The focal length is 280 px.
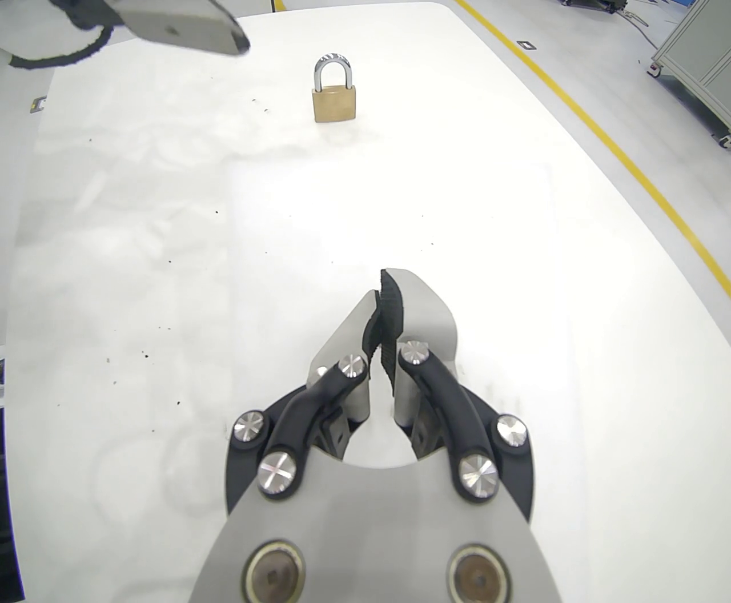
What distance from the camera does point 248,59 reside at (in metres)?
0.340

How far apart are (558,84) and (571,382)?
2429 mm

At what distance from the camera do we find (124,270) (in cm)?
20.6

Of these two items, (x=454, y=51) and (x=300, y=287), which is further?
(x=454, y=51)

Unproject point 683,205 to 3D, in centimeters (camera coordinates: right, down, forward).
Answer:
(170.1, -42.9, 144.0)

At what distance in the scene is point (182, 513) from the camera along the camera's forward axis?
5.80 inches

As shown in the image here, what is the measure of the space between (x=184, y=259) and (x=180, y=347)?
0.244 feet

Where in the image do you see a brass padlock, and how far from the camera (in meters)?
(334, 103), 0.282 meters

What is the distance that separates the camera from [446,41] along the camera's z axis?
39.9 centimetres

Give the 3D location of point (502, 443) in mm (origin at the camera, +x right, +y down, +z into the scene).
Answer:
(31, 41, 68)

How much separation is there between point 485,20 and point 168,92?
286.5cm

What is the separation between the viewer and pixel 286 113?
30.0cm

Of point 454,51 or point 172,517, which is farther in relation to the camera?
point 454,51

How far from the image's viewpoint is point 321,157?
27.6 centimetres

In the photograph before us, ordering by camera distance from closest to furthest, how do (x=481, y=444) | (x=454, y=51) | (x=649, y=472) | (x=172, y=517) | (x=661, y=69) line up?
(x=481, y=444) < (x=172, y=517) < (x=649, y=472) < (x=454, y=51) < (x=661, y=69)

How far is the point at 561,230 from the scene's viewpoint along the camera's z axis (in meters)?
0.265

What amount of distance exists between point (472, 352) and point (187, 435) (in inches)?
8.11

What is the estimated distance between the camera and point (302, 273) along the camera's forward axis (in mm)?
219
